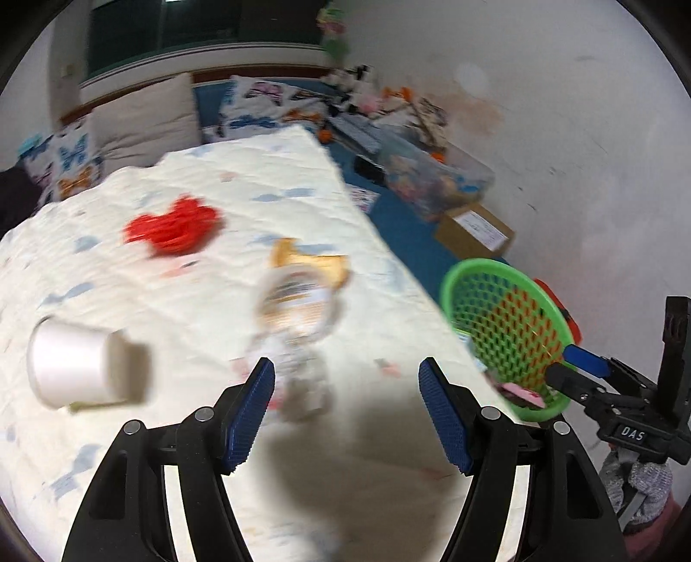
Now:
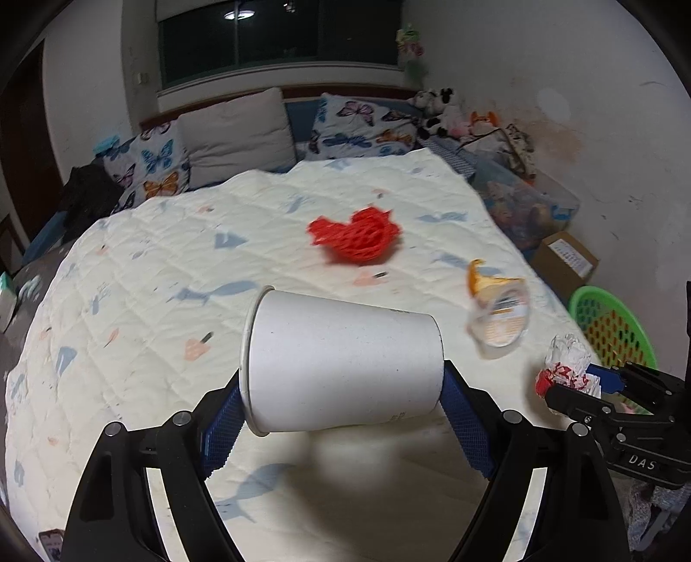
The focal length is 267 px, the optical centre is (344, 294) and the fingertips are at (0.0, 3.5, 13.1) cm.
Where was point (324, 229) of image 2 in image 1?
[144, 225]
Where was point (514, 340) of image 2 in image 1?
[317, 328]
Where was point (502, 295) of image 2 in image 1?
[281, 281]
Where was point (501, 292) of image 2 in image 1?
[278, 277]
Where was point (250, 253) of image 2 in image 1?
[98, 254]
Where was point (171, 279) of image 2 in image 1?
[43, 287]
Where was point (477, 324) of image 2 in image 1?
[262, 313]
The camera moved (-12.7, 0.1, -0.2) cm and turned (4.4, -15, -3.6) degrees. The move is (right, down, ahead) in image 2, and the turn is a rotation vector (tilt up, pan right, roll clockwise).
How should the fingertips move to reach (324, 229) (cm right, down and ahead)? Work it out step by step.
In image 1: (144, 225)
Lens distortion: too large to triangulate
Depth: about 26.2 cm
Right of the camera = (x - centre x) * depth / focal length = (324 - 344) * 26.2 / 267 = -2.0 cm
Down from the camera = (y - centre y) * depth / focal length = (229 - 294) * 26.2 / 267 = -6.4 cm
Offset = (right, down, depth) - fingertips = (-2.0, -6.4, 26.2) - (0.0, 3.5, 13.1) = (-2.0, -9.9, 13.1) cm
If I closed now, would that point be between the fingertips? no
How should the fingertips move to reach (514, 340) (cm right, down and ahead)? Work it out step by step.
In image 1: (317, 328)
Lens distortion: too large to triangulate
Depth: about 20.9 cm
Right of the camera: about 15.7 cm
Down from the camera: about 4.2 cm
Offset = (right, down, depth) - fingertips = (15.7, 4.2, 20.9) - (0.0, 3.5, 13.1) = (15.7, 0.7, 7.8) cm
If I closed now, would that point be between the fingertips? no
